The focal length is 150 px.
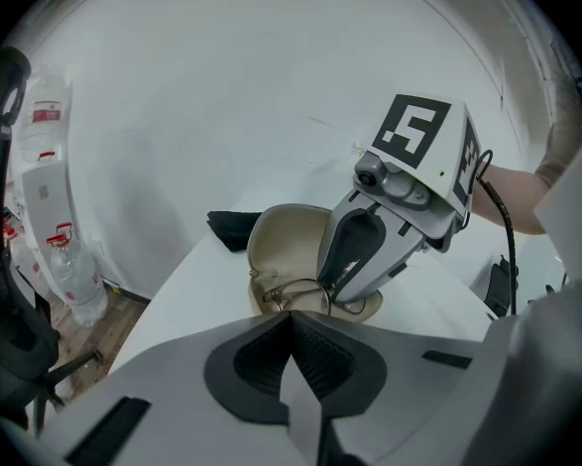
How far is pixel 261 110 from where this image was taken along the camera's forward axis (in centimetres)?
38.7

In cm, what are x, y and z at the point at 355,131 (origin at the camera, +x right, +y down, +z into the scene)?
(21.7, -34.6, 42.9)

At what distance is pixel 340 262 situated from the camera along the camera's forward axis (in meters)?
0.157

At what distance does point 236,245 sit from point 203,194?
1.234ft

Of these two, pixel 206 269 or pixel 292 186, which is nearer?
pixel 206 269

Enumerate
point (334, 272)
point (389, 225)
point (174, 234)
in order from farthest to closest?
point (174, 234) → point (334, 272) → point (389, 225)

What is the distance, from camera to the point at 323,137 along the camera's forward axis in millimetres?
435

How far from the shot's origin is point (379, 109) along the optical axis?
15.52 inches

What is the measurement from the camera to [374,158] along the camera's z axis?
0.102 meters

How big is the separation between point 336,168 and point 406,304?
1.469ft

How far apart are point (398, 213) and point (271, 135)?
0.458 meters

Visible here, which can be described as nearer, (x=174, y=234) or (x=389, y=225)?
(x=389, y=225)

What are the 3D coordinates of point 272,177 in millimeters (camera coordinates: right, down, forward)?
(-63, -183, 479)

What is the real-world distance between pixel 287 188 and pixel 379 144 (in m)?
0.415

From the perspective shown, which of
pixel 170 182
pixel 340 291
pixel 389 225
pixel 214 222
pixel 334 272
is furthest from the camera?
pixel 170 182

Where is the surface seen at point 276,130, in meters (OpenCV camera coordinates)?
(-0.047, -0.323, 0.417)

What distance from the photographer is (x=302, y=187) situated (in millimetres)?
501

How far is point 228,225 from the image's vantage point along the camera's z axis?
25.4cm

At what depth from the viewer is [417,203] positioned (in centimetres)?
8.6

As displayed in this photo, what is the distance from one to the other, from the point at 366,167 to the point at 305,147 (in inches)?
16.14

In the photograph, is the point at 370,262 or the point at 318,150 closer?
the point at 370,262

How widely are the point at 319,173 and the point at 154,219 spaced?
68.2 centimetres

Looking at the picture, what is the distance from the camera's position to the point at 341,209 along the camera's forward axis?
0.156 metres
